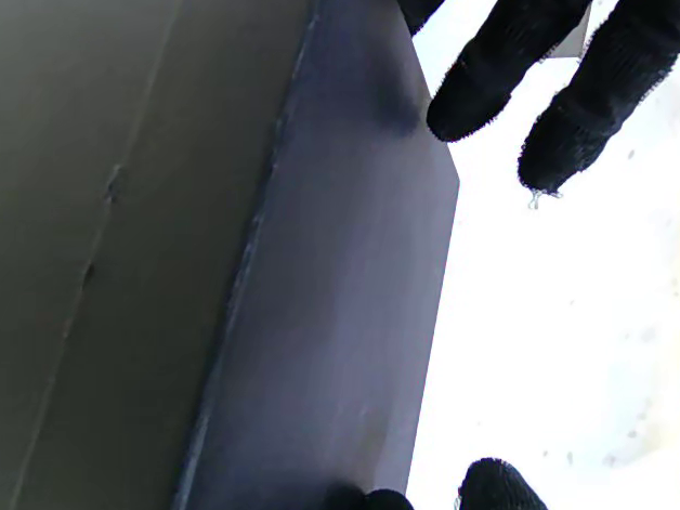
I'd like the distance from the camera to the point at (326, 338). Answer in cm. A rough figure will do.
12 centimeters.
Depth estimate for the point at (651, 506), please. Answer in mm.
346 millimeters.
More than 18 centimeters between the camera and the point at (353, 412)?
No.
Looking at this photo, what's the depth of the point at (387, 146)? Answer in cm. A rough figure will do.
14 centimeters.
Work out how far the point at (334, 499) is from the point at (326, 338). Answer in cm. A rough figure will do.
4 centimeters.
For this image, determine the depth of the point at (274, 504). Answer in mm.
103 millimeters.
